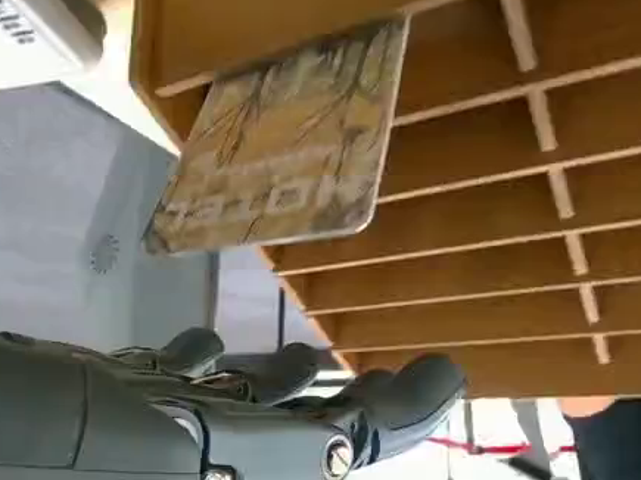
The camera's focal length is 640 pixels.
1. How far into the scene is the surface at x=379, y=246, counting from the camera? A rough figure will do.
21 centimeters
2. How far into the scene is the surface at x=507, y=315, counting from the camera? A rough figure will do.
23 centimeters
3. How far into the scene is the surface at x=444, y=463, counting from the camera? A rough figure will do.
537 centimeters
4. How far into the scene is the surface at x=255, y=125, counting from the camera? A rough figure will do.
14 centimeters
